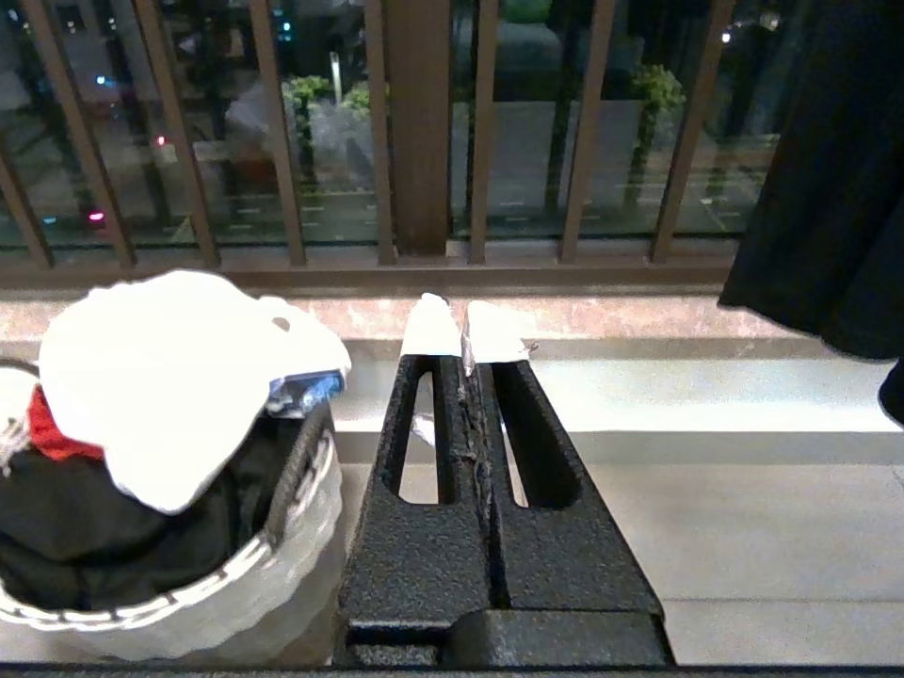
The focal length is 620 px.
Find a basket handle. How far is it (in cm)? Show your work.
Location: (317, 422)
Edges: (267, 539), (327, 402)
Size in the image = sqrt((327 - 267)**2 + (539 - 402)**2) = 150 px
Physical size ~ 13.0 cm
Distance = focal length * physical size / size in the image = 620 * 13.0 / 150 = 53.7 cm
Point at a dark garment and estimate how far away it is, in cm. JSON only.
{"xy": [88, 552], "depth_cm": 56.5}
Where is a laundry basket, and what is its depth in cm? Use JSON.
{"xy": [250, 615], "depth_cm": 57.4}
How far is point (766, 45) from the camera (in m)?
0.698
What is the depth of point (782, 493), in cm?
94.1
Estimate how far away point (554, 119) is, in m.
0.760
